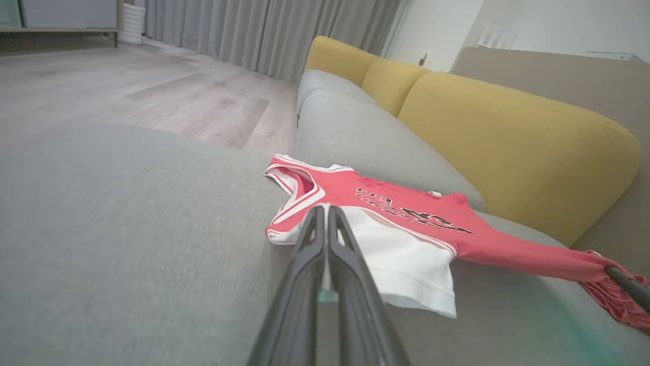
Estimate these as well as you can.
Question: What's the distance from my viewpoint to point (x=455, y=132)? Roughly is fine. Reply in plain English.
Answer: Close to 105 cm.

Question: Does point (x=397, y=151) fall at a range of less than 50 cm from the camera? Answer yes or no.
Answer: no

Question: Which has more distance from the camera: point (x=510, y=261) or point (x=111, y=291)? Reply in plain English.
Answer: Point (x=510, y=261), I'd say.

